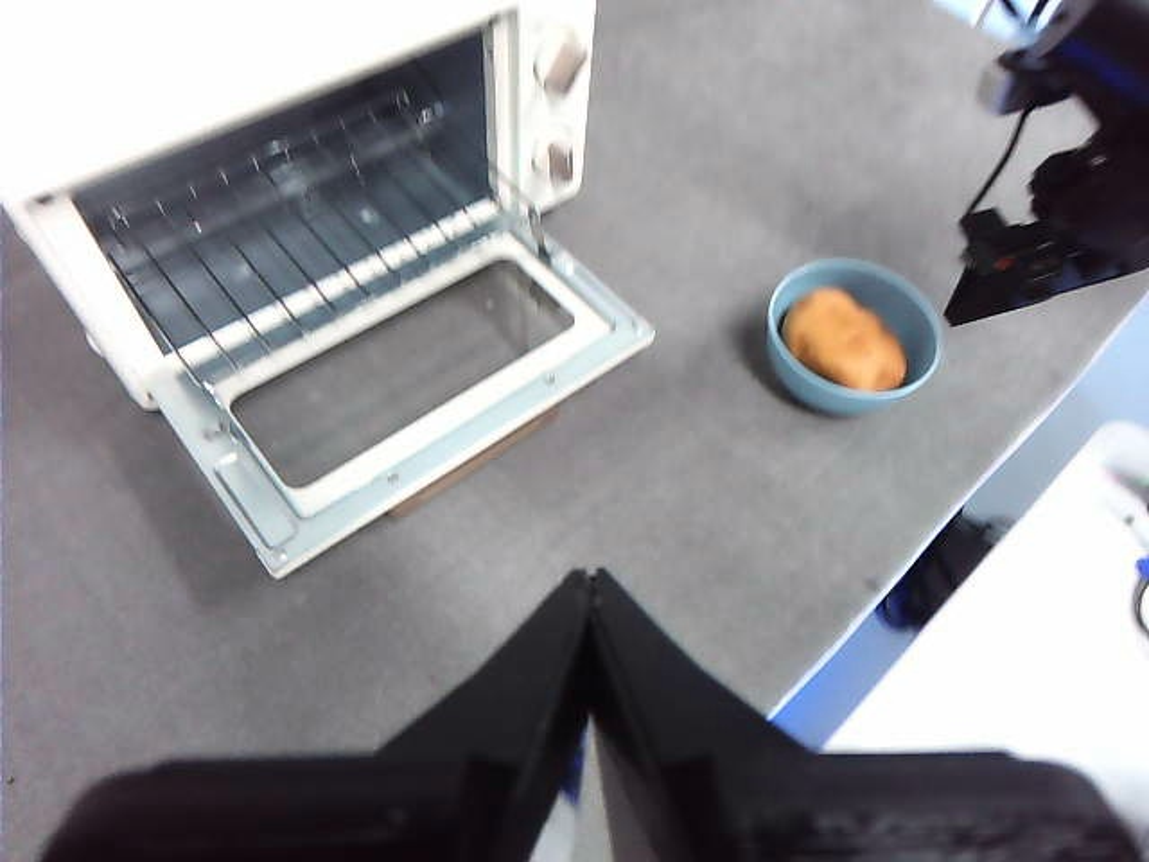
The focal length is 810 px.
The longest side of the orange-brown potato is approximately 0.089 m.
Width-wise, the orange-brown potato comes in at 0.058 m.
